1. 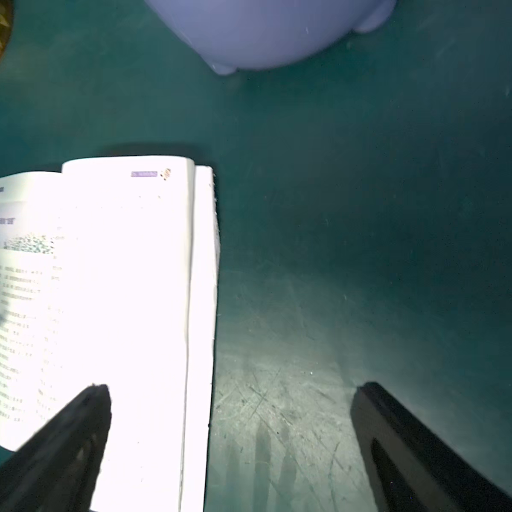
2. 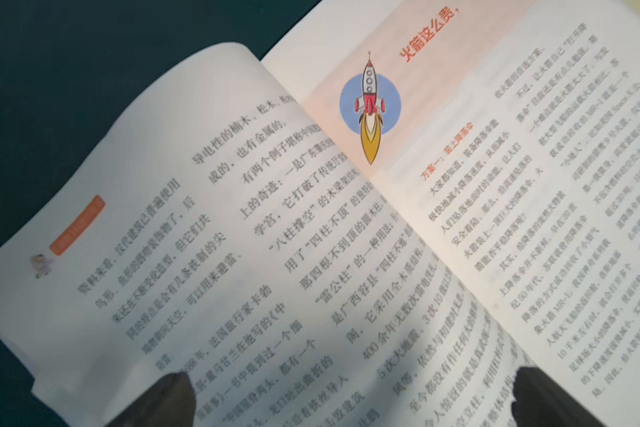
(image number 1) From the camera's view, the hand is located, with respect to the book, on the right.
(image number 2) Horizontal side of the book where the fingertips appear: left
